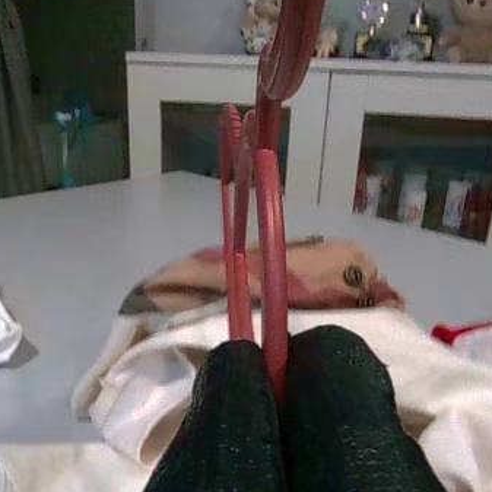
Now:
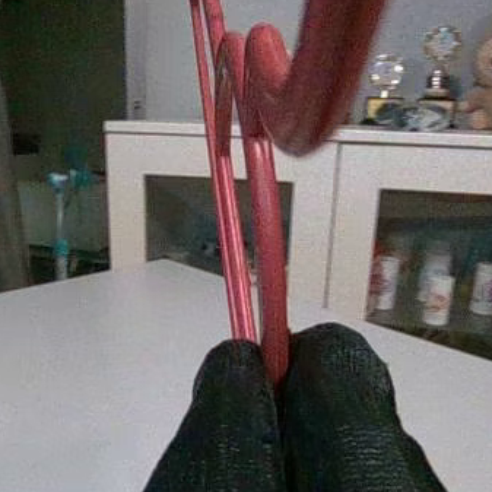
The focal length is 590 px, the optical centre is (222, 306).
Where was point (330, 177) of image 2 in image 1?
[322, 102]
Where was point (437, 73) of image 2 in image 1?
[419, 11]
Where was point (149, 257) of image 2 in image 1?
[165, 169]
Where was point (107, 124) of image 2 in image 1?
[128, 55]
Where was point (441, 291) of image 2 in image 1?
[416, 203]
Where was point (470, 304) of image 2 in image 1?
[442, 218]
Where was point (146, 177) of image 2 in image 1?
[162, 103]
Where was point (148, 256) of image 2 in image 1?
[164, 168]
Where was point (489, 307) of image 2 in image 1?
[456, 219]
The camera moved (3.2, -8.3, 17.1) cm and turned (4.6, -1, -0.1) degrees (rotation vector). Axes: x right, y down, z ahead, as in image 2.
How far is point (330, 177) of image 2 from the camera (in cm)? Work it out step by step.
Match in image 1: (322, 102)
Lens distortion: small
Corrected for the turn = (322, 102) rotated by (-4.6, 1, 0.1) degrees = (330, 153)
Disparity in y = 153 - 177 = -24 px
Pixels from centre = 153 - 306 = -153 px
Depth = (focal length * move down - pixels from centre * move ahead) / disparity = (590 * (-8.3) - (-153) * 17.1) / (-24) = (-4897 - (-2616.3)) / (-24) = -2280.7 / (-24) = 95.0 cm
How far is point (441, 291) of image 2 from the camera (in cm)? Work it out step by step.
Match in image 1: (416, 203)
Lens distortion: small
Corrected for the turn = (416, 203) rotated by (-4.6, 1, 0.1) degrees = (425, 251)
Disparity in y = 251 - 291 = -40 px
Pixels from centre = 251 - 306 = -55 px
Depth = (focal length * move down - pixels from centre * move ahead) / disparity = (590 * (-8.3) - (-55) * 17.1) / (-40) = (-4897 - (-940.5)) / (-40) = -3956.5 / (-40) = 98.9 cm
